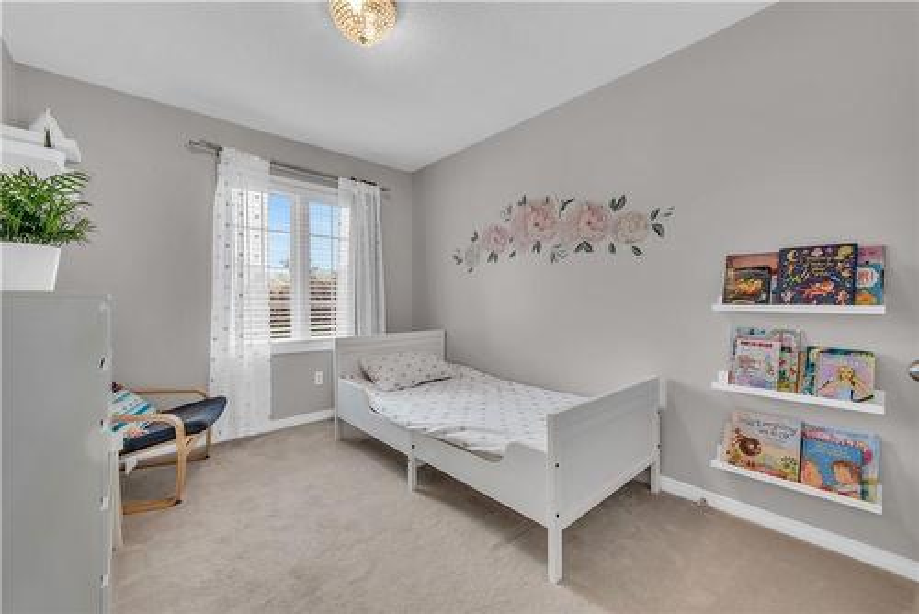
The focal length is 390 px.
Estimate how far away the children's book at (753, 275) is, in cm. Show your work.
Edges: (723, 276), (776, 276)
True size ≈ 25.7 cm
Apparent size = 776 - 723 = 53 px
Distance = focal length · true size / apparent size = 390 · 25.7 / 53 = 189.1 cm
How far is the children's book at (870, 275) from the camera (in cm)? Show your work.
Edges: (872, 245), (869, 305)
True size ≈ 24.6 cm
Apparent size = √((872 - 869)² + (305 - 245)²) = 60 px
Distance = focal length · true size / apparent size = 390 · 24.6 / 60 = 159.9 cm
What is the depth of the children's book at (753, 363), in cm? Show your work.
Edges: (755, 336), (755, 388)
True size ≈ 24.4 cm
Apparent size = 388 - 336 = 52 px
Distance = focal length · true size / apparent size = 390 · 24.4 / 52 = 183.0 cm
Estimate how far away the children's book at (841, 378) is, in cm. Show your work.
Edges: (814, 375), (876, 375)
True size ≈ 25.9 cm
Apparent size = 876 - 814 = 62 px
Distance = focal length · true size / apparent size = 390 · 25.9 / 62 = 162.9 cm
